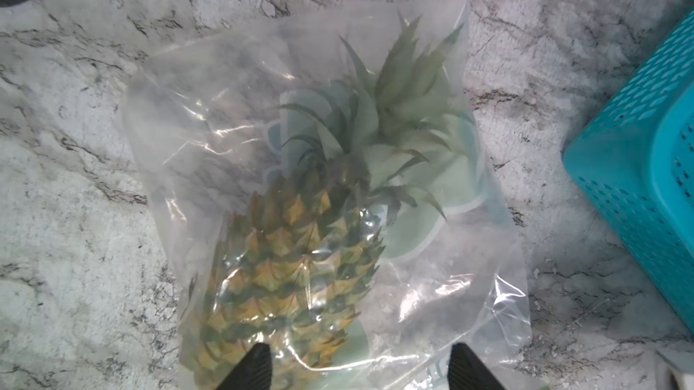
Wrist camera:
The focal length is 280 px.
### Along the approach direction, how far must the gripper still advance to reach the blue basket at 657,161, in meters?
Approximately 0.078 meters

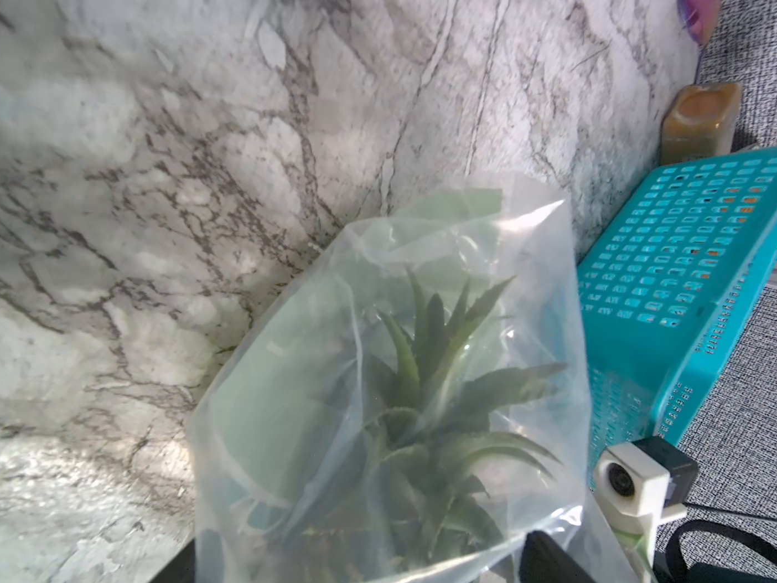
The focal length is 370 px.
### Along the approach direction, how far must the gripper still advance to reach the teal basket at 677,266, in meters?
Approximately 0.189 meters

